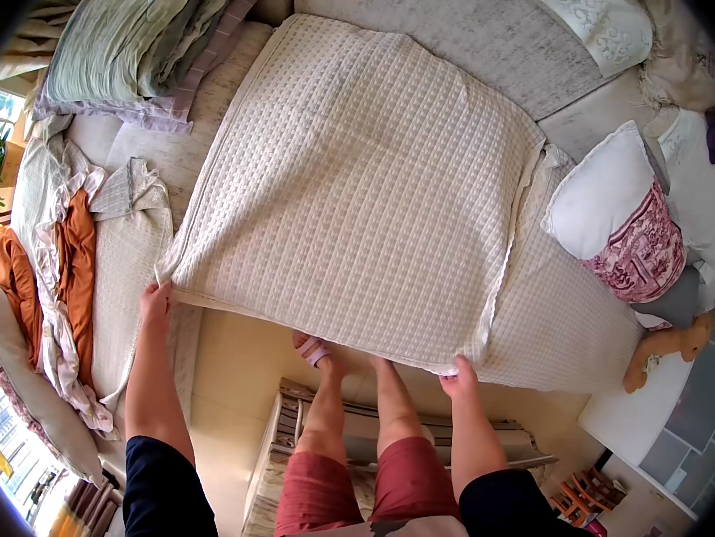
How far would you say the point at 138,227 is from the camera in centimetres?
45.6

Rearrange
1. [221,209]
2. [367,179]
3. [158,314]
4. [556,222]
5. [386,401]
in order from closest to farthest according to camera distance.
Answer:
1. [158,314]
2. [221,209]
3. [367,179]
4. [556,222]
5. [386,401]

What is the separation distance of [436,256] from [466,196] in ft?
0.489

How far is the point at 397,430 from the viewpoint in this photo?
60.3cm

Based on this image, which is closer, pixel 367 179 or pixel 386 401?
pixel 367 179

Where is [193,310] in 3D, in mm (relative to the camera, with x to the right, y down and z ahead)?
(-519, 132, 757)

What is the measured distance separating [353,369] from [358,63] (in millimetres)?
1025

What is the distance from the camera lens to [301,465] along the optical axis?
0.496 metres

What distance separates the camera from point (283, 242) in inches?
20.00

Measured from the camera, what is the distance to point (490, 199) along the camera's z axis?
0.547m

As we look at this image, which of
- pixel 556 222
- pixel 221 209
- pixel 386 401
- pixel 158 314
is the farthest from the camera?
pixel 386 401

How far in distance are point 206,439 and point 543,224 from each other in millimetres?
1616

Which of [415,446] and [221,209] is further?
[415,446]

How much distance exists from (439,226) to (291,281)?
32.2cm

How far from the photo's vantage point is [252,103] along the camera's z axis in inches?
17.85

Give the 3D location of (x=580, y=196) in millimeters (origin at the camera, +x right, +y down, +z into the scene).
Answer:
(557, -181, 502)

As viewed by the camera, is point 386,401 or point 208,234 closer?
point 208,234

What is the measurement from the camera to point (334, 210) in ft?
1.703

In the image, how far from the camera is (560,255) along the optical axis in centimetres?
64.1

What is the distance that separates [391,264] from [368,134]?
26.2cm

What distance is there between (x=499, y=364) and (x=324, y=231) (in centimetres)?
58.7

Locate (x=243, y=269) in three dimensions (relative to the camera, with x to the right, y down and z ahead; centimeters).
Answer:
(-22.2, 0.1, 50.6)

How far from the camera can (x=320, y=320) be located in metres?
0.554
